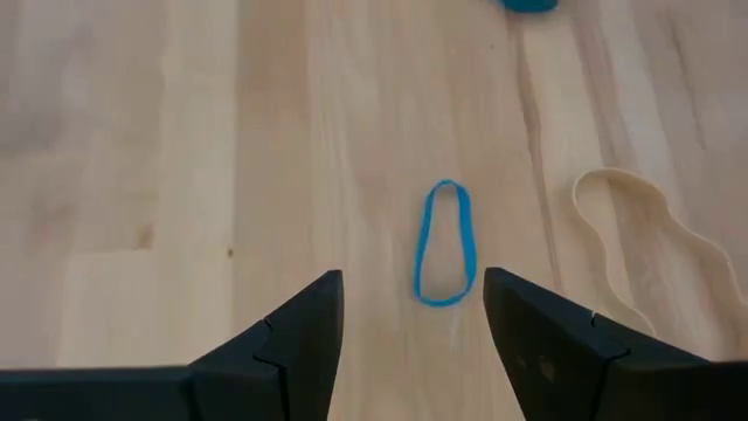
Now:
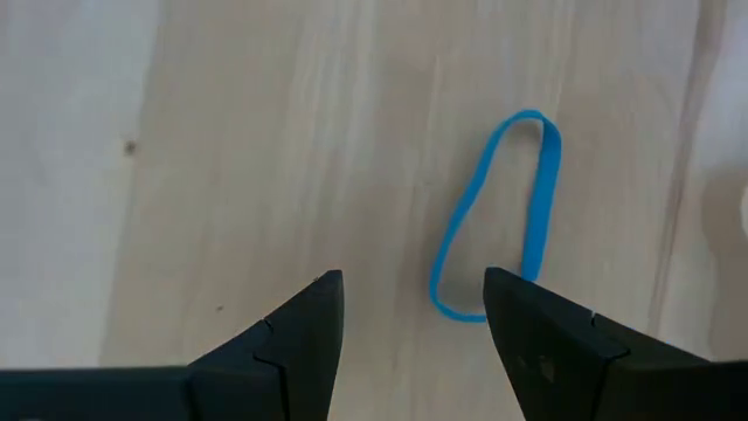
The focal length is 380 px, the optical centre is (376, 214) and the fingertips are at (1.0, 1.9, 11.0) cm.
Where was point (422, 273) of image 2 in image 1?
[408, 286]
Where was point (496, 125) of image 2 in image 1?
[429, 191]
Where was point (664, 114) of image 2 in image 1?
[522, 165]
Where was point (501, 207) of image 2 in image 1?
[445, 238]
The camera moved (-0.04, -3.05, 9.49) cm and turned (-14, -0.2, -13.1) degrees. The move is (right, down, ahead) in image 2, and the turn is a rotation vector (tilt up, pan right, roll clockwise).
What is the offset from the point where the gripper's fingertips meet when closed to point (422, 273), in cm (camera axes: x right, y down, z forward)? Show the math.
Same point in image 1: (408, 286)
Lens distortion: small
Without the rotation = (408, 286) rotated by (14, 0.2, 13.1) degrees = (402, 199)
Shift in y = 199 - 273 = -74 px
Pixels from centre = 199 - 214 = -15 px
Depth = (focal length * move down - pixels from centre * move ahead) / shift = (380 * (-3.05) - (-15) * 9.49) / (-74) = (-1159 - (-142.35)) / (-74) = -1016.65 / (-74) = 13.7 cm
Right of the camera = (x - centre x) * depth / focal length = (422 - 376) * 13.7 / 380 = 1.7 cm
Down from the camera = (y - centre y) * depth / focal length = (273 - 214) * 13.7 / 380 = 2.1 cm
Offset = (right, down, depth) - fingertips = (1.7, 2.1, 13.7) - (1.0, 1.9, 11.0) = (0.7, 0.2, 2.7) cm
Is that point where the fingertips would close? no
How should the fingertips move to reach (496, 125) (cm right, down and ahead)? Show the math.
Same point in image 1: (429, 191)
Lens distortion: small
Without the rotation = (429, 191) rotated by (14, 0.2, 13.1) degrees = (448, 109)
Shift in x = 448 - 496 = -48 px
Pixels from centre = 448 - 376 = 72 px
Depth = (focal length * move right - pixels from centre * move ahead) / shift = (380 * (-0.04) - 72 * 9.49) / (-48) = (-15.2 - 683.28) / (-48) = -698.48 / (-48) = 14.6 cm
Right of the camera = (x - centre x) * depth / focal length = (496 - 376) * 14.6 / 380 = 4.6 cm
Down from the camera = (y - centre y) * depth / focal length = (125 - 214) * 14.6 / 380 = -3.4 cm
Offset = (right, down, depth) - fingertips = (4.6, -3.4, 14.6) - (1.0, 1.9, 11.0) = (3.6, -5.3, 3.6) cm
Is that point where the fingertips would close? no
